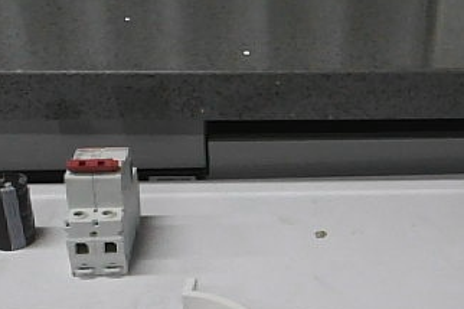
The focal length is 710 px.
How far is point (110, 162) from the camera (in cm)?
44.1
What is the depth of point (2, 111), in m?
0.527
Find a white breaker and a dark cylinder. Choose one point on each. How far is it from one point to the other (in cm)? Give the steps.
White breaker: pixel (101, 176), depth ~ 43.6 cm
Dark cylinder: pixel (5, 191), depth ~ 46.5 cm
Offset in the image plane ~ 7.0 cm
Depth offset = 46.5 - 43.6 = 2.9 cm
Straight-line distance = sqrt(offset in the image plane**2 + depth offset**2) = sqrt(7.0**2 + 2.9**2) = 7.6 cm
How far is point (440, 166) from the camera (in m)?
0.583
